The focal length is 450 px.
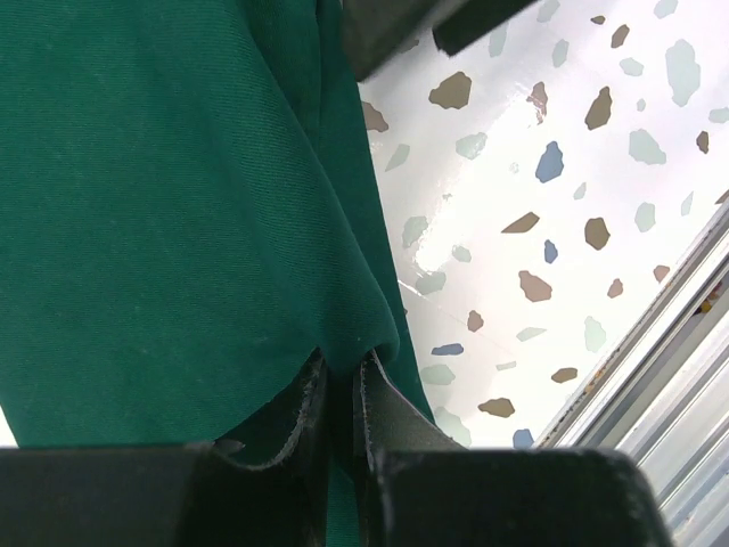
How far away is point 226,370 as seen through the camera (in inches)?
7.64

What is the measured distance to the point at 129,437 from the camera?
0.658 feet

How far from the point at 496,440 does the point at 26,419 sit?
229mm

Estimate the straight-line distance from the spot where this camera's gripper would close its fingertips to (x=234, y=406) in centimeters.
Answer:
7.8

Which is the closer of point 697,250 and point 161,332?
point 161,332

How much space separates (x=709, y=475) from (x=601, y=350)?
10.5 cm

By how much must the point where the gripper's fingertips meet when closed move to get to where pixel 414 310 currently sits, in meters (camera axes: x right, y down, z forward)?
(0.029, -0.008, 0.073)

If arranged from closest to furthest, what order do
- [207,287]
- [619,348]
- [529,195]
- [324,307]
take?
1. [324,307]
2. [207,287]
3. [529,195]
4. [619,348]

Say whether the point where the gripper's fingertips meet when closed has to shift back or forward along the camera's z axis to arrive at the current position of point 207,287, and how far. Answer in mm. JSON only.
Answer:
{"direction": "forward", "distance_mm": 39}

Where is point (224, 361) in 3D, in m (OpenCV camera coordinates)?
(-0.064, 0.037, 0.194)

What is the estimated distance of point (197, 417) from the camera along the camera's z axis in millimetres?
197

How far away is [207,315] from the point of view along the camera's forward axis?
0.623 ft

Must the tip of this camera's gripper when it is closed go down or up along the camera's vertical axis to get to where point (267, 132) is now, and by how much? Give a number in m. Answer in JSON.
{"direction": "up", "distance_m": 0.069}

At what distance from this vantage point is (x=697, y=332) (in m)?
0.236

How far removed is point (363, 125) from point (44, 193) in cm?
13.5

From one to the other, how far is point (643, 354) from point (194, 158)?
0.787 ft

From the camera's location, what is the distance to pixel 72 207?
18.2 centimetres

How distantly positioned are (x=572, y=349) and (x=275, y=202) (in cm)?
17.5

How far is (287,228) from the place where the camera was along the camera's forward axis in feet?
0.437

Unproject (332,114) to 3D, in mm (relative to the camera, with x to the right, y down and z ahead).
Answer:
(-16, -67, 183)

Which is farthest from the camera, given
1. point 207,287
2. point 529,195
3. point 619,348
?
point 619,348

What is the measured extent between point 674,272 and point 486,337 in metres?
0.101

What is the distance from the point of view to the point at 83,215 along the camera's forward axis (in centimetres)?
18.3

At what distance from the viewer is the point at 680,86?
0.665 ft

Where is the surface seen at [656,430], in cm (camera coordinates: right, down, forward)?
(15.7, 8.4, 24.3)

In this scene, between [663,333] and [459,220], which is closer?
[459,220]

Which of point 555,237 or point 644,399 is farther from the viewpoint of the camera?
point 644,399
